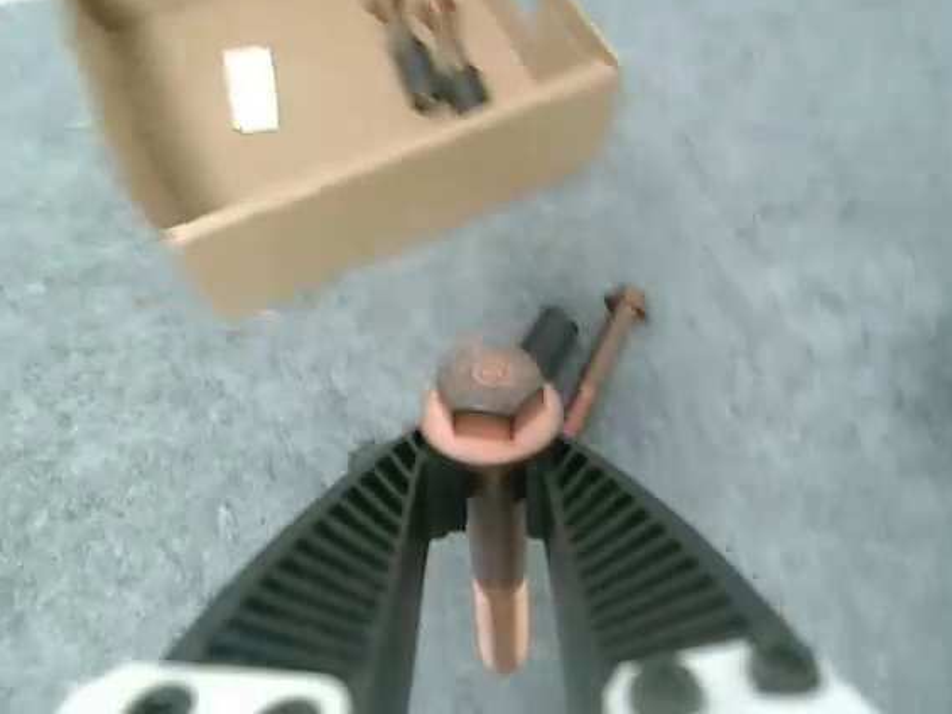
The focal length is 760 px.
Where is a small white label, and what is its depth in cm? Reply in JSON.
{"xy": [252, 88], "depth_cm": 37.2}
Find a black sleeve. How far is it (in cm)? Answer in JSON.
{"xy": [546, 336], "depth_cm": 31.4}
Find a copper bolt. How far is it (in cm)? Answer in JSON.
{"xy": [490, 394], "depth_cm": 10.3}
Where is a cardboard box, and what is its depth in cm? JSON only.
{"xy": [387, 208], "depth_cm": 30.8}
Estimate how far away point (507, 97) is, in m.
0.38
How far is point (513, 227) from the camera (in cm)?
35.4
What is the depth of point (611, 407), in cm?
32.1
